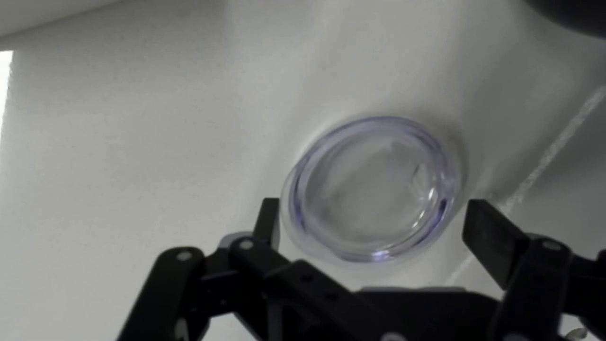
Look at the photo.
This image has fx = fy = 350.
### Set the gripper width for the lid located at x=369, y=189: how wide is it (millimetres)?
About 89 millimetres, judging by the image.

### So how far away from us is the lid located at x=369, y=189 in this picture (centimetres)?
Estimated at 17.5 centimetres.

